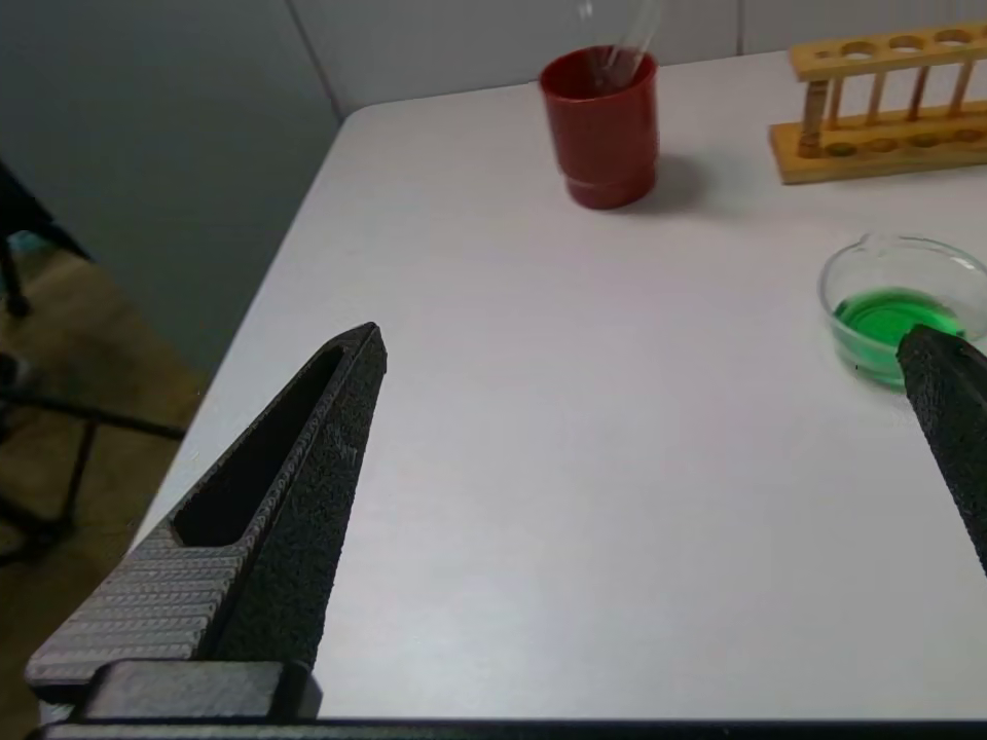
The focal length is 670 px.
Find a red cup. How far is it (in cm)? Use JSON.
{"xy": [600, 124], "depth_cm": 43.8}
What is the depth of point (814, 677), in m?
0.269
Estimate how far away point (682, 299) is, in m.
0.421
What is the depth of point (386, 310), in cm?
45.2
